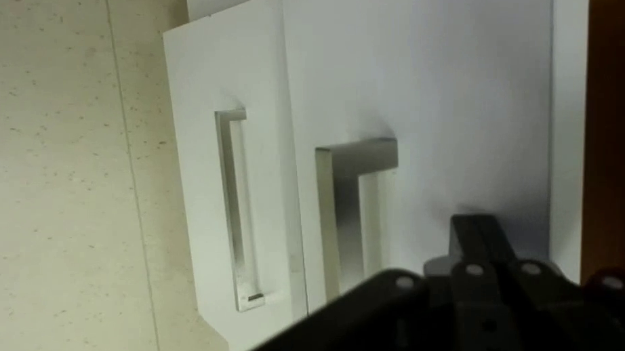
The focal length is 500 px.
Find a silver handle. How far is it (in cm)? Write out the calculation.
Location: (228, 118)
Edges: (230, 110), (250, 308)
Span in the image = sqrt((250 - 230)**2 + (308 - 110)**2) = 199 px
Physical span ~ 24.8 cm
Depth = focal length * physical span / span in the image = 500 * 24.8 / 199 = 62.3 cm
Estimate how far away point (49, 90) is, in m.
0.773
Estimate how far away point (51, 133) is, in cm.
78.4
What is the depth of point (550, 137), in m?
0.153
